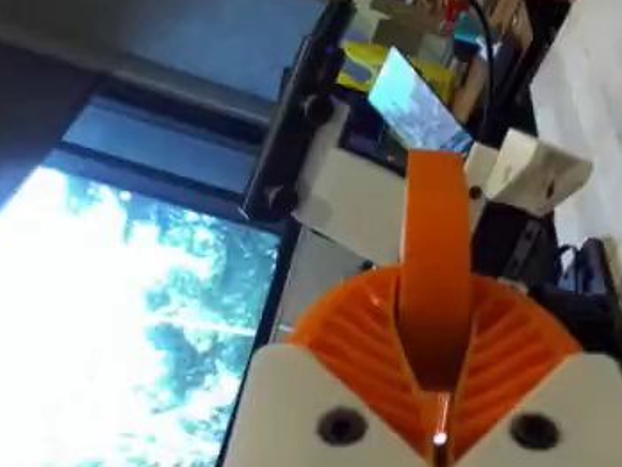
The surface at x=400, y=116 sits 1.38 meters from the camera.
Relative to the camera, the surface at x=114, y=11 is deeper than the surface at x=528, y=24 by 2.05 meters.
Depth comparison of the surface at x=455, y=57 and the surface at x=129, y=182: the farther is the surface at x=129, y=182.
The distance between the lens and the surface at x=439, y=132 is 1.26 meters.
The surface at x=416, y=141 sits 1.37 meters from the camera.
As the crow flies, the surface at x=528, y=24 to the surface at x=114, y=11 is 2.60 meters.
